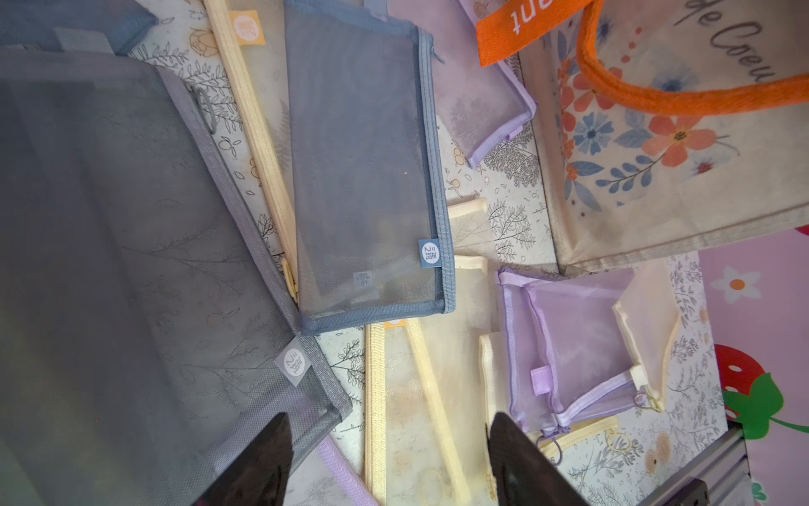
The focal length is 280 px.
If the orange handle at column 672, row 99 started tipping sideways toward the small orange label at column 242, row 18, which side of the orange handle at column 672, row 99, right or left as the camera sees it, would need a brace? left
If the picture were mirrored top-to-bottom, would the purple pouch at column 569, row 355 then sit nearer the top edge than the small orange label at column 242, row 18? yes
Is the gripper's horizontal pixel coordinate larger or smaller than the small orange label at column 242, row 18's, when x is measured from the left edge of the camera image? larger
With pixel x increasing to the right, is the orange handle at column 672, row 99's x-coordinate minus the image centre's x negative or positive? positive
